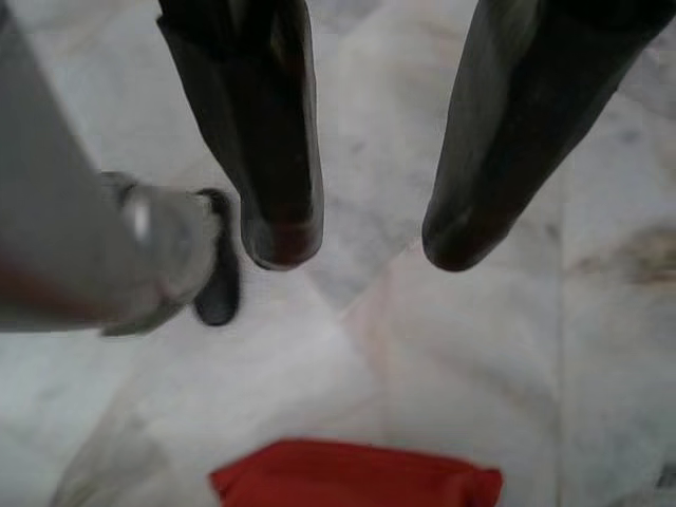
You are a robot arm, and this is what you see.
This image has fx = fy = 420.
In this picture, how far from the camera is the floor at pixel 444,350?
61.7 cm
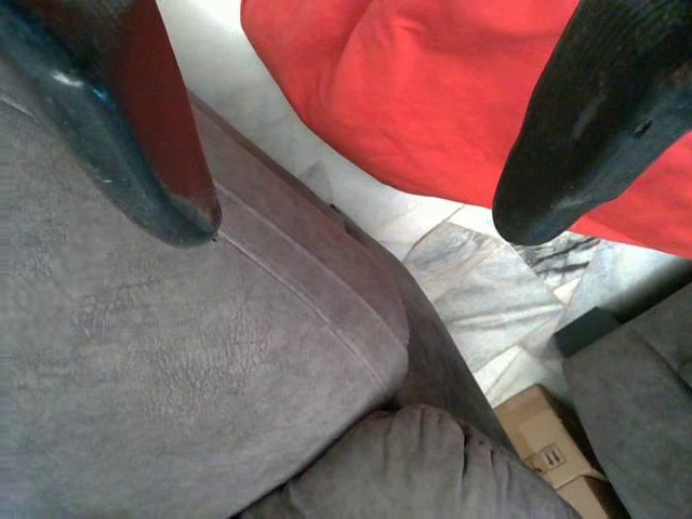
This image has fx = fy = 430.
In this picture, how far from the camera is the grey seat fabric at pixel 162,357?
26.5 cm
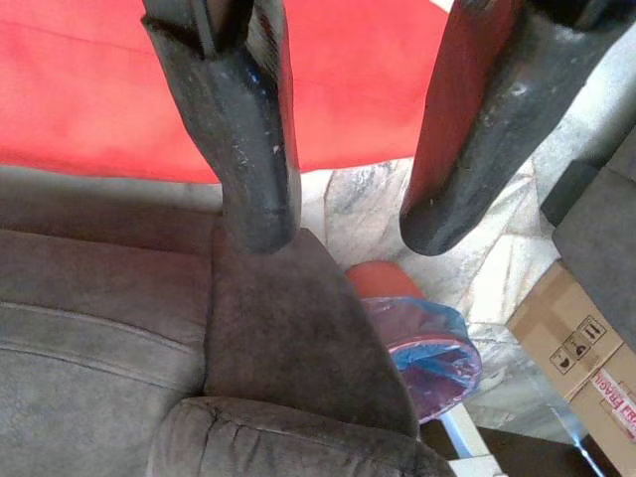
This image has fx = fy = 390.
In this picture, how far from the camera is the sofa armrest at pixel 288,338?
45.7 cm
